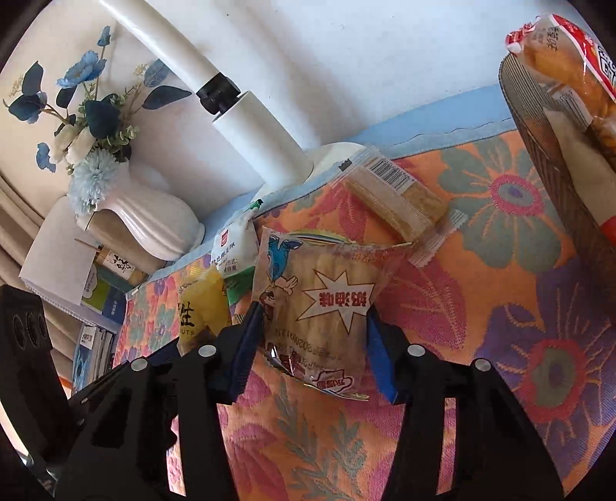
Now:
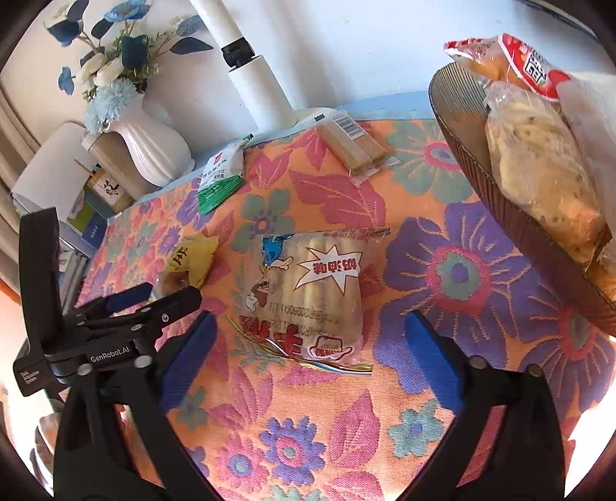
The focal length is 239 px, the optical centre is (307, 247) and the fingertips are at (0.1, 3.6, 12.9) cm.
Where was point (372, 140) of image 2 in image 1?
[426, 189]
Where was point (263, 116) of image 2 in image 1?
[268, 169]
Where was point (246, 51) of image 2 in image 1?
[228, 90]
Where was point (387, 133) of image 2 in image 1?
[438, 173]
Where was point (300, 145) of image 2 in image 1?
[328, 208]
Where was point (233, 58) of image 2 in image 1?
[214, 102]
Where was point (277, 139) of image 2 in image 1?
[294, 200]
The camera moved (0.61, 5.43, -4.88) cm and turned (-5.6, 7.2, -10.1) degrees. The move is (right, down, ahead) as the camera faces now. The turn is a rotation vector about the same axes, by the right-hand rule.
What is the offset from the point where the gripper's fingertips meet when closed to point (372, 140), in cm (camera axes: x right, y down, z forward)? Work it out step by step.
Match in image 1: (426, 189)
Lens distortion: too large to triangulate
Depth: about 17.8 cm
Right of the camera: about 5.4 cm
Down from the camera: about -8.9 cm
Offset = (right, down, depth) - fingertips = (5.4, -8.9, 17.8) - (0.1, 3.6, 12.9) = (5.3, -12.5, 4.9) cm
Between the fingers? no
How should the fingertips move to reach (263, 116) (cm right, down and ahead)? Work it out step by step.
Match in image 1: (268, 169)
Lens distortion: too large to triangulate
Depth: about 24.4 cm
Right of the camera: about -5.1 cm
Down from the camera: about -15.1 cm
Offset = (right, down, depth) - fingertips = (-5.1, -15.1, 24.4) - (0.1, 3.6, 12.9) = (-5.2, -18.7, 11.5) cm
Between the fingers? no
